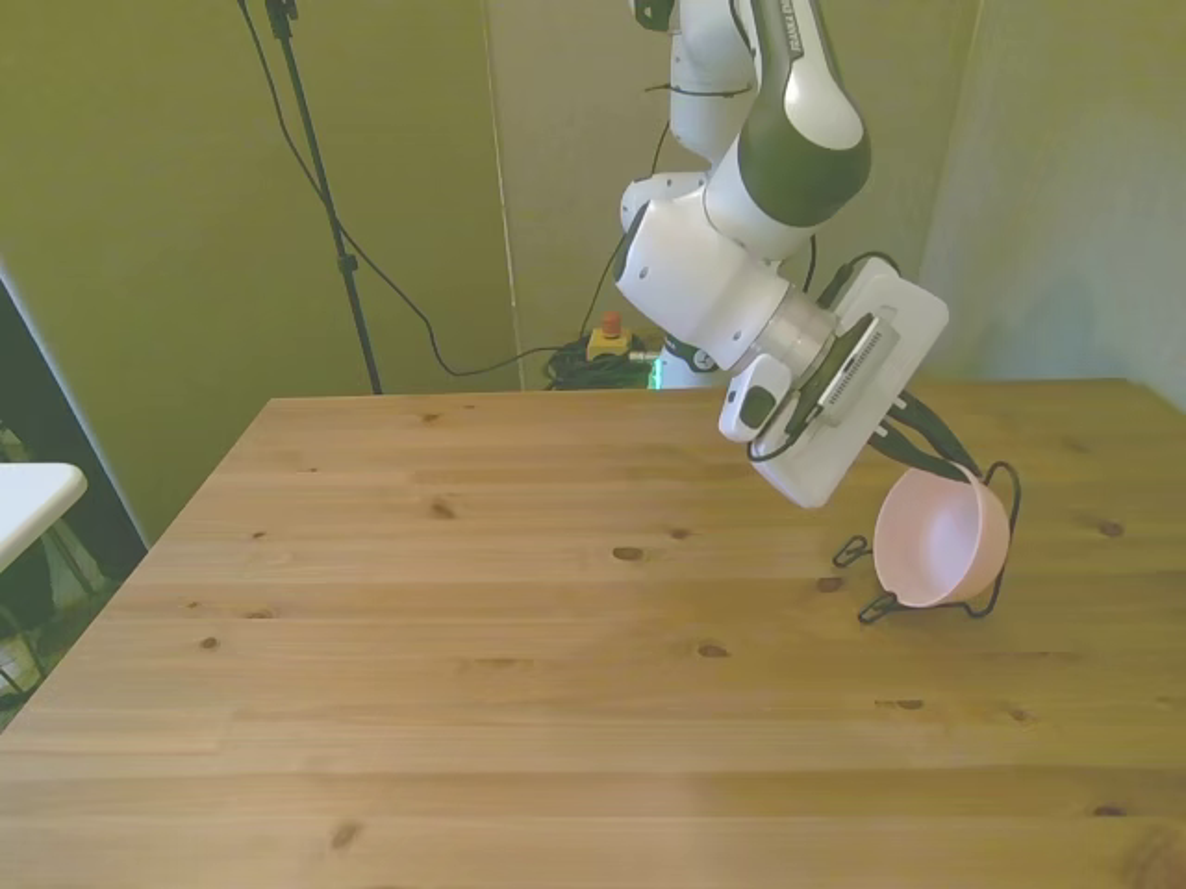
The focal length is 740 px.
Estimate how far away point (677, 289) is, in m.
0.560
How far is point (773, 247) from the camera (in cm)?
58.2
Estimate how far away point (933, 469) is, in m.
0.594
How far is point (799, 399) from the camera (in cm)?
58.1
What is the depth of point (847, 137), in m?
0.514
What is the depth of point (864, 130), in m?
0.527
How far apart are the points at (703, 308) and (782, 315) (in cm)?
6.0
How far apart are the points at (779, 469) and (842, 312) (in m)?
0.136
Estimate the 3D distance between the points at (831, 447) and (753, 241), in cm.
17.4
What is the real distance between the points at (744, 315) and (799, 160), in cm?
11.5
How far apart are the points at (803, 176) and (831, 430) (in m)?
0.195
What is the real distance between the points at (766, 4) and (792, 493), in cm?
38.7
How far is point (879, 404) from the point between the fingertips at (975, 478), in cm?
10.8
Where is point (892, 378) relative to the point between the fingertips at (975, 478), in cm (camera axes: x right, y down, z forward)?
-7.7, -8.0, -2.1
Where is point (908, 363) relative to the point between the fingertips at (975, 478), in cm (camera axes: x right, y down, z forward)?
-6.4, -9.2, -2.1
